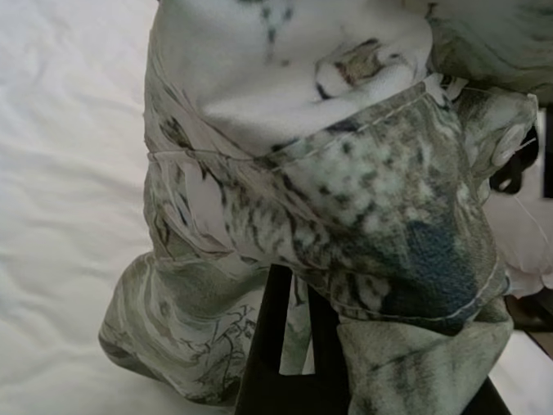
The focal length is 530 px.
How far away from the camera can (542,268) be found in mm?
1138

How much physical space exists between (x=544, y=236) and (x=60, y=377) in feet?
3.22

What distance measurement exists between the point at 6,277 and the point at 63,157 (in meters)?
0.16

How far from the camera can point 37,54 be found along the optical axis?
0.69m

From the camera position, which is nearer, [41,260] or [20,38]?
[41,260]

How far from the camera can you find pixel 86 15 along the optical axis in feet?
2.52

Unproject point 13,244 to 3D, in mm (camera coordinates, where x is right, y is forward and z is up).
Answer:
(-251, 515, -36)

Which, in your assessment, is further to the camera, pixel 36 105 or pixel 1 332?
pixel 36 105

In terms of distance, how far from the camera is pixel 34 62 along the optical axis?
0.68m

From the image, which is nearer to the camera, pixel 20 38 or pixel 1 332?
pixel 1 332

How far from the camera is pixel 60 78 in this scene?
0.68m

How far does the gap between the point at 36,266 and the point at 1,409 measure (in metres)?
0.14

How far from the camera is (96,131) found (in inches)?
25.09

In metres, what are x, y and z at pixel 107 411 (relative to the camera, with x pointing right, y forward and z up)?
(-0.141, 0.441, -0.171)

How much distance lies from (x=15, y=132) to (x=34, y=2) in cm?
25.3

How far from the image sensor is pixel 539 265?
1.14m

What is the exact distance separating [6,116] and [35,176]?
0.09 metres

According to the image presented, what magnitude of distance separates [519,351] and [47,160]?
58.4 cm

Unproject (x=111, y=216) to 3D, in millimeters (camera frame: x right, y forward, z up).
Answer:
(-173, 569, -10)

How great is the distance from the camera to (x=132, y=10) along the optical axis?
0.81m

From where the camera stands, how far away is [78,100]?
0.66 m
